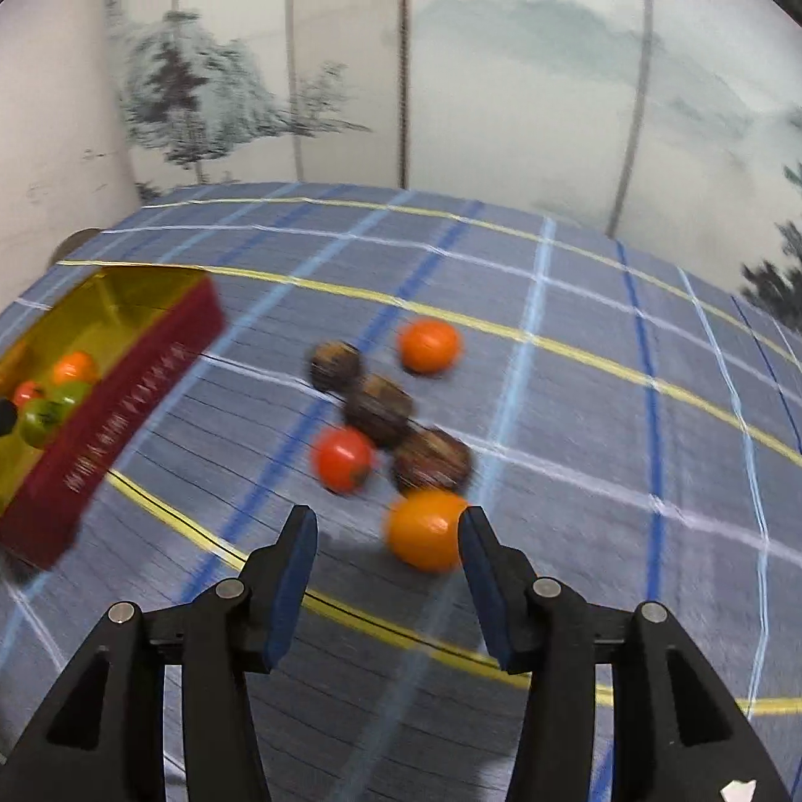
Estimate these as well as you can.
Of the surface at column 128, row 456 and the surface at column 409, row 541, the surface at column 409, row 541 is higher.
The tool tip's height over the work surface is 4.4 centimetres.
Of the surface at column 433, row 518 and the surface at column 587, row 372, the surface at column 587, row 372 is lower.
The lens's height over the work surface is 16.7 centimetres.
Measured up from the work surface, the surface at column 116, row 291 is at 2.2 centimetres.
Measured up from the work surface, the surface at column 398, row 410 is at 2.7 centimetres.
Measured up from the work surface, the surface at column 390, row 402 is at 2.9 centimetres.
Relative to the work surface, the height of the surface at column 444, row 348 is 2.3 centimetres.
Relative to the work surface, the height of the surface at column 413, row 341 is 2.4 centimetres.
